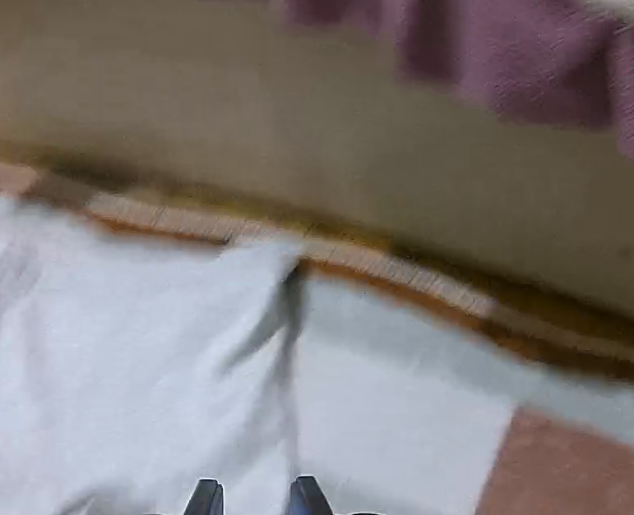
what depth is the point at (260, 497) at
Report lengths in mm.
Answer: 227 millimeters
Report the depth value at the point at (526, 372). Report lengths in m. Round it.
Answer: 0.26 meters
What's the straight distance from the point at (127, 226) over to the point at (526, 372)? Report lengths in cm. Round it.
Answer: 25 centimeters
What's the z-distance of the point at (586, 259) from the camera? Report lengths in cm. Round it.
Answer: 28 centimeters
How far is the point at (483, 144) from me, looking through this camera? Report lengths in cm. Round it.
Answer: 27 centimeters
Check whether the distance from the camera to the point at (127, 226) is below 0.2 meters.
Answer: no
